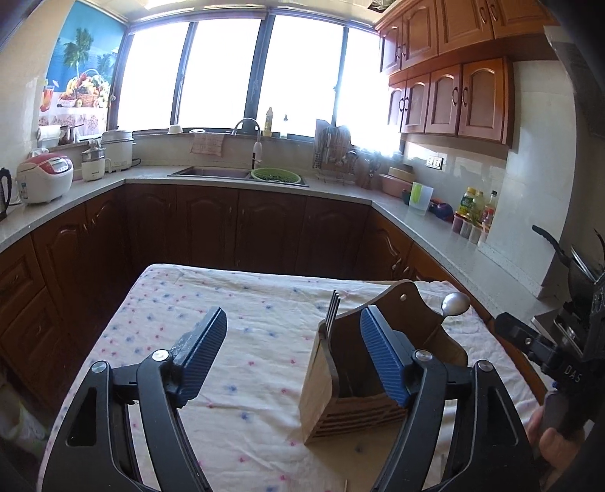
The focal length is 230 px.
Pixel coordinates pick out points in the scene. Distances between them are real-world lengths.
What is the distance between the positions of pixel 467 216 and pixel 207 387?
118.4 centimetres

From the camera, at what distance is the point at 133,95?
1371mm

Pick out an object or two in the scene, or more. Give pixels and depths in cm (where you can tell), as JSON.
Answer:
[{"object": "fork", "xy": [333, 307]}, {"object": "wooden utensil holder", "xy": [340, 382]}, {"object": "counter", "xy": [416, 220]}, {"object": "spoon", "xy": [456, 303], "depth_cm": 20.3}, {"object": "flower-print tablecloth", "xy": [235, 303], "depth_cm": 39.7}]

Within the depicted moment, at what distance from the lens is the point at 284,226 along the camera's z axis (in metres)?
1.238

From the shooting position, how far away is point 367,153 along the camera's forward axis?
1479mm

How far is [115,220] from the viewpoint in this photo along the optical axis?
1.022m

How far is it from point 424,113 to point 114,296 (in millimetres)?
2085

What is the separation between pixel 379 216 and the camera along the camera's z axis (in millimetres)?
1100

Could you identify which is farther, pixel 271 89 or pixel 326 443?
pixel 271 89

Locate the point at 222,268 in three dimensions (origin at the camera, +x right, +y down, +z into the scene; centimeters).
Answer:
(-40.2, 11.6, 132.0)

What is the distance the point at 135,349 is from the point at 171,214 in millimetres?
1051

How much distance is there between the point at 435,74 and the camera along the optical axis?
85.3 centimetres

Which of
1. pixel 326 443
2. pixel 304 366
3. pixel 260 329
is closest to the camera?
pixel 326 443

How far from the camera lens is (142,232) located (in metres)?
1.185

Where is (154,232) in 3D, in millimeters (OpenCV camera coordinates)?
(-795, -95, 1193)

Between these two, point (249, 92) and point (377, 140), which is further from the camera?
point (377, 140)

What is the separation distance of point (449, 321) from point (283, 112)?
169.9 centimetres

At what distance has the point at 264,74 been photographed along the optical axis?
146.2 cm
